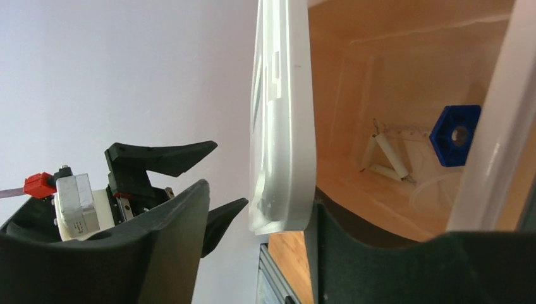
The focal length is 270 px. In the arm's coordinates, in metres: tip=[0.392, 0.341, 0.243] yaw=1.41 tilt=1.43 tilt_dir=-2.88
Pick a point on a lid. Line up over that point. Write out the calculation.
Lid: pixel (284, 148)
Spot straight below the gripper: (513, 198)
Offset right in the image ≈ 0.051 m, ignoring height (the point only appears left of the landing spot because of the viewpoint)
Offset up in the image ≈ 0.007 m
Image right, in the arm's axes = (cos(yaw), sin(yaw)) = (cos(1.41), sin(1.41)) = (0.160, 0.987)
Image up, in the arm's axes = (-sin(yaw), cos(yaw)) = (-0.987, 0.160)
Move = offset right × image right + offset up × image up = 0.051 × (0.160, 0.987) + 0.007 × (-0.987, 0.160) = (0.001, 0.051) m
New position = tip + move = (0.392, 0.341) + (0.001, 0.051) = (0.393, 0.392) m
Distance to move = √(0.001² + 0.051²) = 0.051 m
Lined up already (within 0.02 m)? 0.051 ≥ 0.02, so no
